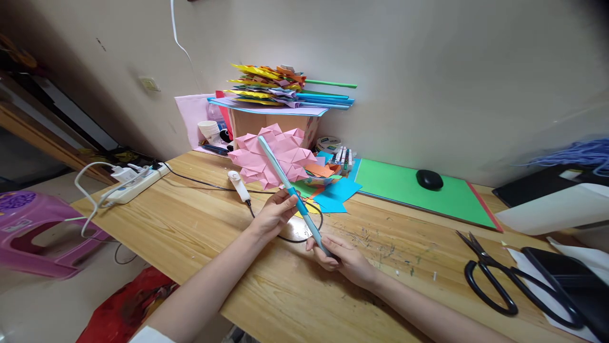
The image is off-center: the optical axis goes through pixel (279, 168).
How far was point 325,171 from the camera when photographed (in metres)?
0.39

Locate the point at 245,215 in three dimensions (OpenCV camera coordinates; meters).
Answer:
(-0.082, 0.148, 0.358)

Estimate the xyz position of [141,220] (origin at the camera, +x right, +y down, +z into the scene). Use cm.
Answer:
(-32.9, 16.2, 35.7)

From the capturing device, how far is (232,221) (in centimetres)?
34.6

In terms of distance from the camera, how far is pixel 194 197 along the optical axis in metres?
0.41

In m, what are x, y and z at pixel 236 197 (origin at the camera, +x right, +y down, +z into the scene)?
(-0.119, 0.105, 0.408)

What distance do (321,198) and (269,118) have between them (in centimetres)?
44.0

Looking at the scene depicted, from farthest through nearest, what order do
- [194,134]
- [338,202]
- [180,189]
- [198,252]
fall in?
[194,134] > [180,189] > [338,202] > [198,252]

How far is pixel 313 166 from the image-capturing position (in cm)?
42.3

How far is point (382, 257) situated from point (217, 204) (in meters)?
0.39

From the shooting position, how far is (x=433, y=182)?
43.3 centimetres

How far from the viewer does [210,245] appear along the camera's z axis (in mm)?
305

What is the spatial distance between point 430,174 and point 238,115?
61.5 centimetres

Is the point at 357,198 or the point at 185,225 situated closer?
the point at 185,225

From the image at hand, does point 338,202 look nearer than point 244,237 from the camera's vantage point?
No

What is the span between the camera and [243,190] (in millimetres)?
384

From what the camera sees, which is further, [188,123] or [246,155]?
[188,123]

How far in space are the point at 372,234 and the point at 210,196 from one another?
1.343 feet

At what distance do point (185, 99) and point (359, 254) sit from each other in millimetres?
693

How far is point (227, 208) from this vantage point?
0.38 metres

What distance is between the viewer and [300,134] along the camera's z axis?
0.24 meters

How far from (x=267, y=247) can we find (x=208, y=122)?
58.6 cm

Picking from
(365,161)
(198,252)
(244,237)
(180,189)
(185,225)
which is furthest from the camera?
(365,161)
